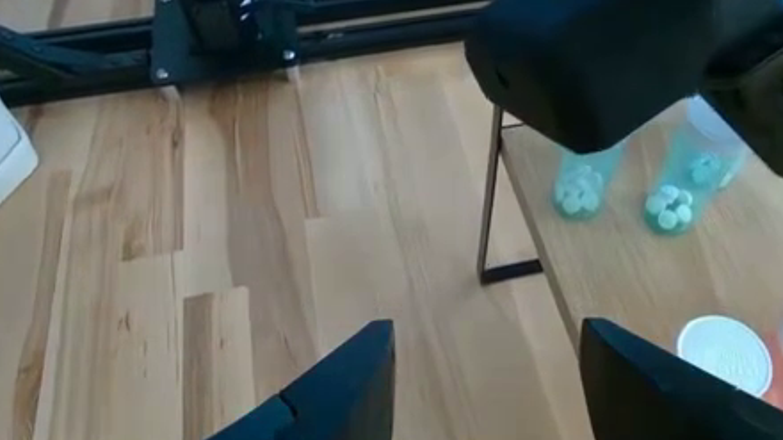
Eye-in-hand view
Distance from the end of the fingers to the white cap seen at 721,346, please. Approximately 3.4 in.
